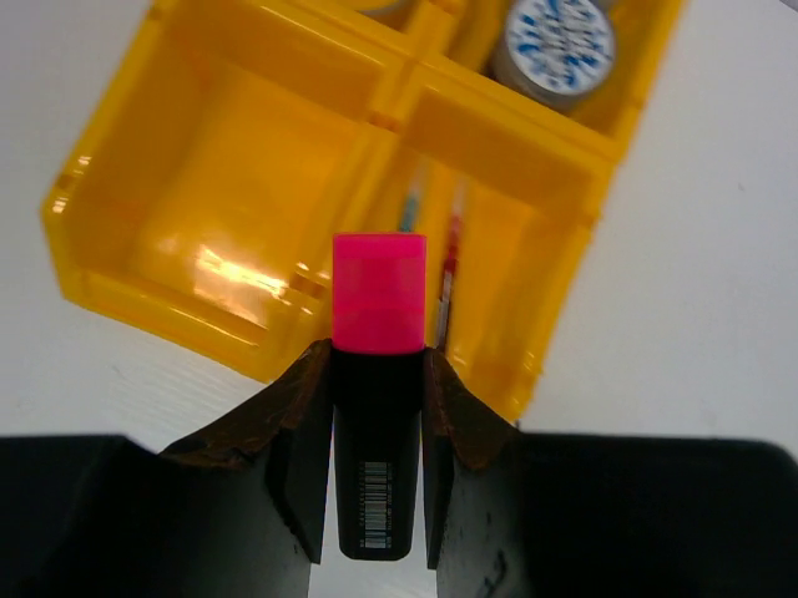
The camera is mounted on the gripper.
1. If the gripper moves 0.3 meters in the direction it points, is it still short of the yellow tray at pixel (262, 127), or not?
no
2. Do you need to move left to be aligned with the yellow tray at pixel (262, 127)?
yes
